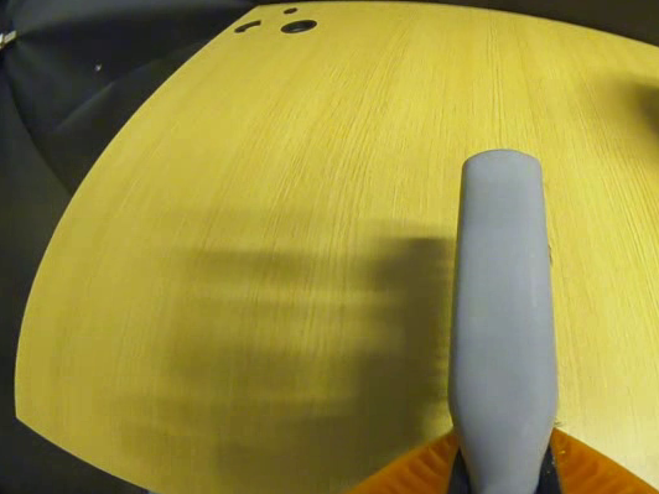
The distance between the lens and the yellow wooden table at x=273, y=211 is 30 centimetres.
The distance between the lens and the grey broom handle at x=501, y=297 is 11 centimetres.
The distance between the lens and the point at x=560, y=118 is 33 centimetres.
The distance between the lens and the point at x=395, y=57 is 43 centimetres.
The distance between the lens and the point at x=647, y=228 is 25 centimetres.
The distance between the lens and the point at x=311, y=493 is 18 centimetres.
